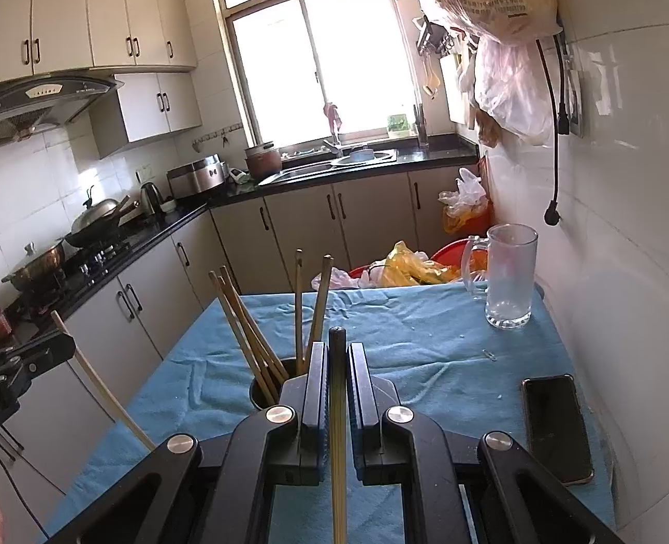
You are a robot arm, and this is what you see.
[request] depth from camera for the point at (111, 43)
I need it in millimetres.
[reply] 1001 millimetres
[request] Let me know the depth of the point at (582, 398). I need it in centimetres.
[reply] 28.7 centimetres
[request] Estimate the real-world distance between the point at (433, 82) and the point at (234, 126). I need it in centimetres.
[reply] 132.7 centimetres
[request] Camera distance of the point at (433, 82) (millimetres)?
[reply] 1473 millimetres
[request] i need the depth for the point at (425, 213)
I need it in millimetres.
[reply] 1465 millimetres
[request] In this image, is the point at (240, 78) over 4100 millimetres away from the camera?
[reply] no
